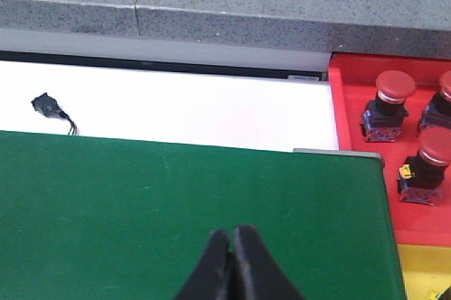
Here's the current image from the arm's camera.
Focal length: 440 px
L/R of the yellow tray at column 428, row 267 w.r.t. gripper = right
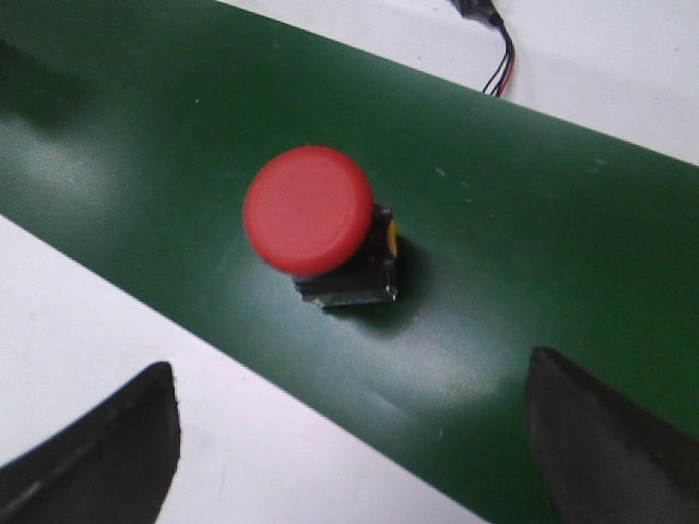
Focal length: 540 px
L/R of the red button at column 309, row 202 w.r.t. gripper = left
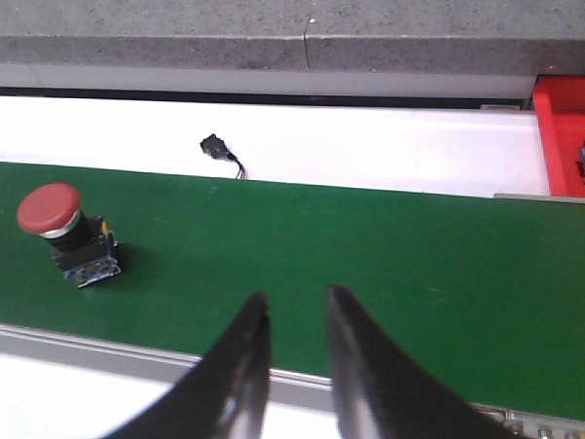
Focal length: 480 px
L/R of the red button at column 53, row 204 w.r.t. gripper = left
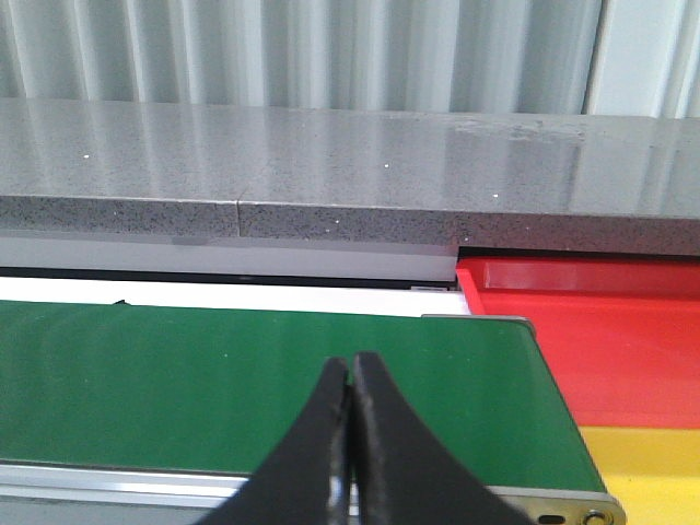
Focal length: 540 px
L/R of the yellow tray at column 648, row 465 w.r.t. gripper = right
